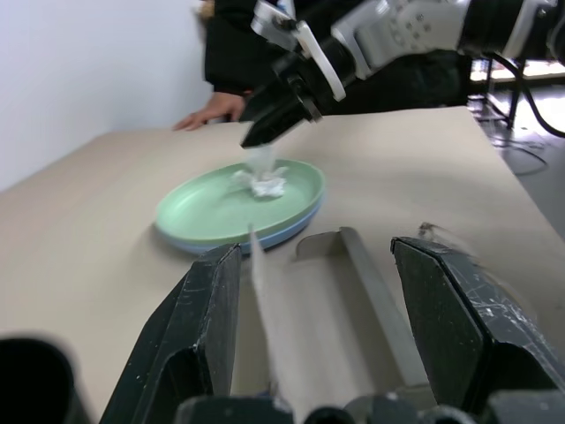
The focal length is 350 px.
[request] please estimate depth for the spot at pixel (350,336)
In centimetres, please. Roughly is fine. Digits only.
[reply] 23
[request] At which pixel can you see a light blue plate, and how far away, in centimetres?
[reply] (265,240), 31 cm
